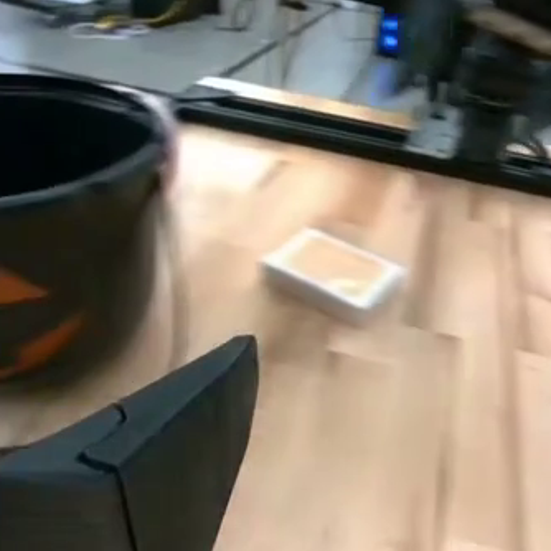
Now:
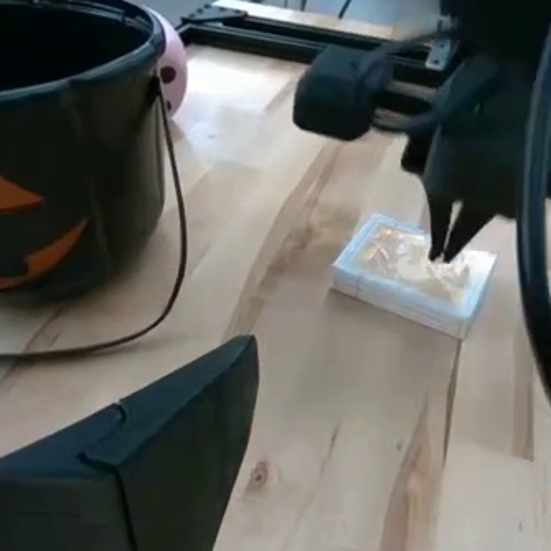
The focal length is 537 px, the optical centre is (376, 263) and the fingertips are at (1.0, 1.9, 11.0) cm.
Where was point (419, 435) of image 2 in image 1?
[409, 533]
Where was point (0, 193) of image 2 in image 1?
[6, 289]
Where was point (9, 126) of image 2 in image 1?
[23, 226]
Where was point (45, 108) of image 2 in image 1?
[61, 209]
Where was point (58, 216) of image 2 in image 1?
[58, 308]
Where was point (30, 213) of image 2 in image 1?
[33, 306]
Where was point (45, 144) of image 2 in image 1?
[55, 241]
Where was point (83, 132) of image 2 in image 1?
[91, 228]
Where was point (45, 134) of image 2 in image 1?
[56, 232]
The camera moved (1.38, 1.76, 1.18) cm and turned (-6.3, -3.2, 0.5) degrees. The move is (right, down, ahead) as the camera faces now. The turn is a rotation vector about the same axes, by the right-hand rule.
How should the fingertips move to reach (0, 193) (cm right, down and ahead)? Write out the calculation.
In image 1: (6, 289)
Lens distortion: small
Corrected for the turn = (6, 289) rotated by (6.3, 3.2, -0.5) degrees = (48, 233)
Parallax in x = 48 − 0 = 48 px
Pixels from centre = 48 − 376 = -328 px
Depth = (focal length × move right − pixels from centre × move ahead) / parallax = (537 × 1.38 − (-328) × 1.18) / 48 = (741.06 − (-387.04)) / 48 = 1128.1 / 48 = 23.5 cm
Right of the camera ≈ -16.7 cm
Down from the camera ≈ -3.1 cm
Offset = (right, down, depth) − fingertips = (-16.7, -3.1, 23.5) − (1.0, 1.9, 11.0) = (-17.7, -5.0, 12.5) cm
Would closing now pinch that exact spot? no
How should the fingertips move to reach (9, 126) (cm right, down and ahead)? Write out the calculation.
In image 1: (23, 226)
Lens distortion: small
Corrected for the turn = (23, 226) rotated by (6.3, 3.2, -0.5) degrees = (60, 171)
Parallax in x = 60 − 9 = 51 px
Pixels from centre = 60 − 376 = -316 px
Depth = (focal length × move right − pixels from centre × move ahead) / parallax = (537 × 1.38 − (-316) × 1.18) / 51 = (741.06 − (-372.88)) / 51 = 1113.94 / 51 = 21.8 cm
Right of the camera ≈ -15.1 cm
Down from the camera ≈ -5.6 cm
Offset = (right, down, depth) − fingertips = (-15.1, -5.6, 21.8) − (1.0, 1.9, 11.0) = (-16.1, -7.5, 10.8) cm
Would closing now pinch that exact spot? no
